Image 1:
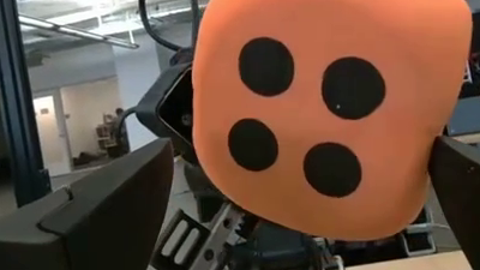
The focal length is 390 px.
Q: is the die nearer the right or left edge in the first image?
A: Right
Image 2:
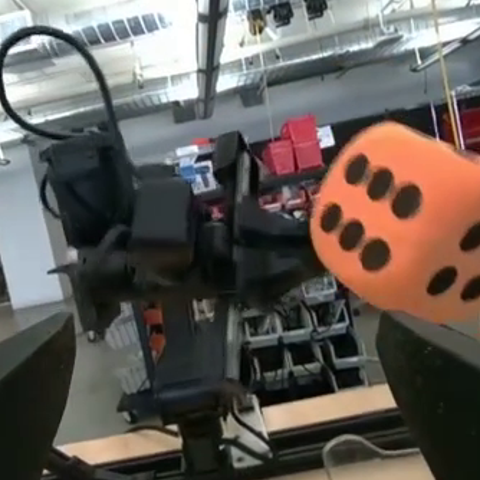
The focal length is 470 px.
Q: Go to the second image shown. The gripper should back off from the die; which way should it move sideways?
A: Left
